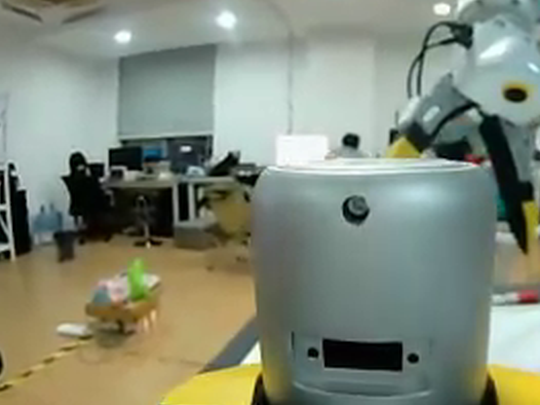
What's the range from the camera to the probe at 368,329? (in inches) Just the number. 2.8
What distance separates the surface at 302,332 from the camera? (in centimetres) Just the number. 7.8
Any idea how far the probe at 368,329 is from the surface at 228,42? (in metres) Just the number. 5.581
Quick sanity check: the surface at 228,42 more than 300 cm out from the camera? yes
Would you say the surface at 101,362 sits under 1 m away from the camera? no
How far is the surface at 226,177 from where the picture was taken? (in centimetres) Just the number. 492.4
